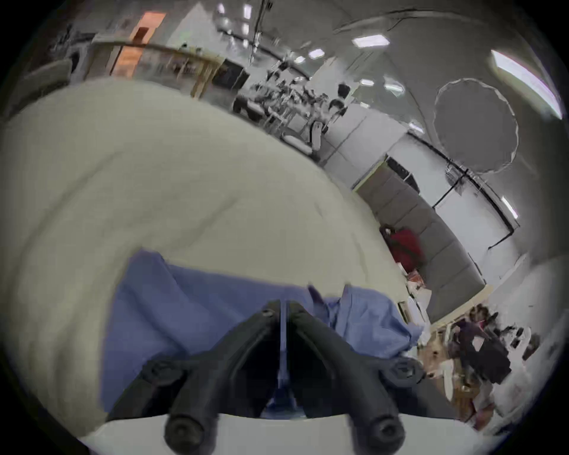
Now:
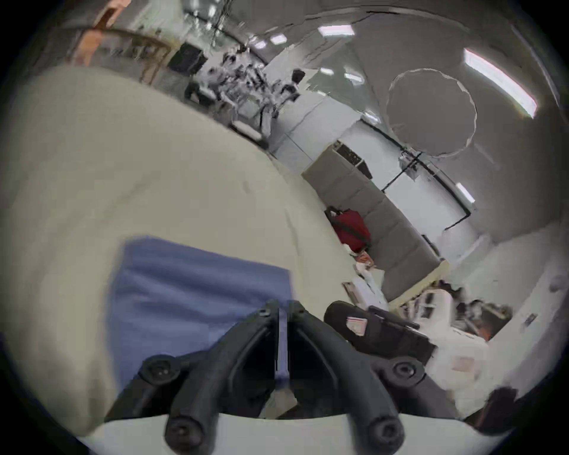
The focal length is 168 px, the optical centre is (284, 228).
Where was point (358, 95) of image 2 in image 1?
[401, 106]
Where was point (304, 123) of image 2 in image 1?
[352, 137]
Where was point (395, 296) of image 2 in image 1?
[440, 316]
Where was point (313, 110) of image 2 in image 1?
[361, 124]
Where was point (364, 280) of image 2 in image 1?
[414, 300]
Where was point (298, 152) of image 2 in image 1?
[347, 166]
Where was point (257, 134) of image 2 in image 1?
[307, 148]
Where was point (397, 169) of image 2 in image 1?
[445, 184]
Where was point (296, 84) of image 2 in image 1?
[343, 99]
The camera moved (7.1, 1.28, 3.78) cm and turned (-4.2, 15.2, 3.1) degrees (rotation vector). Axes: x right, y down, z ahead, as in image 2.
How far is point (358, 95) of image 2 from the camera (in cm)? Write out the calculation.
Match in image 1: (401, 106)
Lens distortion: too large to triangulate
Depth ≈ 620.5 cm
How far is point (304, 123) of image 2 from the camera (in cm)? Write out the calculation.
Match in image 1: (352, 137)
Lens distortion: too large to triangulate
Depth ≈ 292.2 cm
